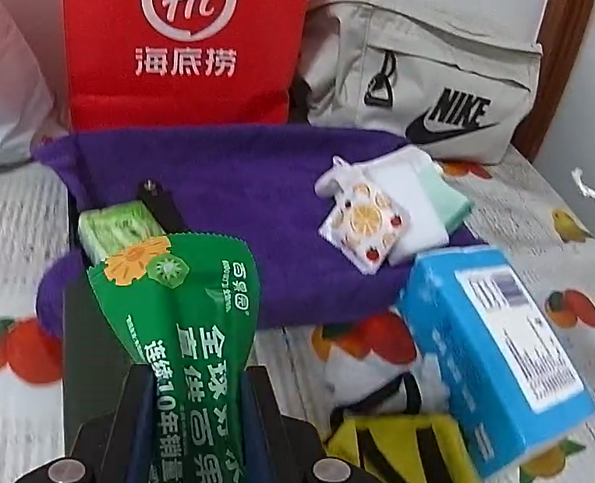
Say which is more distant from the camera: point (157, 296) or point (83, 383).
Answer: Point (83, 383)
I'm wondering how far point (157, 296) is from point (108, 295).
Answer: 0.6 inches
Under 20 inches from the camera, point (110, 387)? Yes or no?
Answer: Yes
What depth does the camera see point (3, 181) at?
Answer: 14.8 inches
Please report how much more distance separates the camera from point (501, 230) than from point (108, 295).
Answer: 15.0 inches
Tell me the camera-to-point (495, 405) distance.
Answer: 10.4 inches
